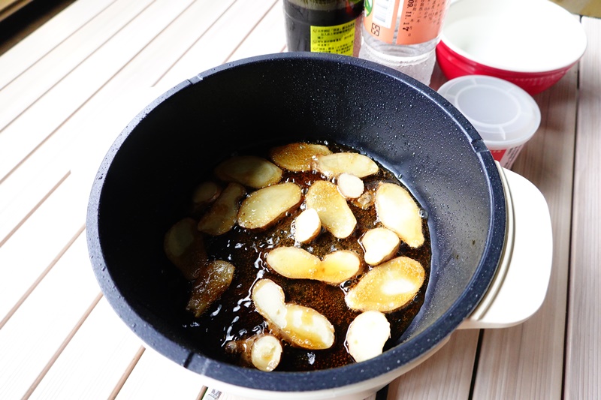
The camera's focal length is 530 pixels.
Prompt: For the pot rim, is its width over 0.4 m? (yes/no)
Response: No

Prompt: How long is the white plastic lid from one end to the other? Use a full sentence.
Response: The actual length of the white plastic lid is close to 0.078 m.

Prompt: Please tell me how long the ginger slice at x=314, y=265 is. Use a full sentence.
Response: Along its longest axis, the ginger slice at x=314, y=265 measures 0.061 m.

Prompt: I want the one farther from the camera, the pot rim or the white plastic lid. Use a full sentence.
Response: Of the two, the pot rim and the white plastic lid, the farther is the white plastic lid.

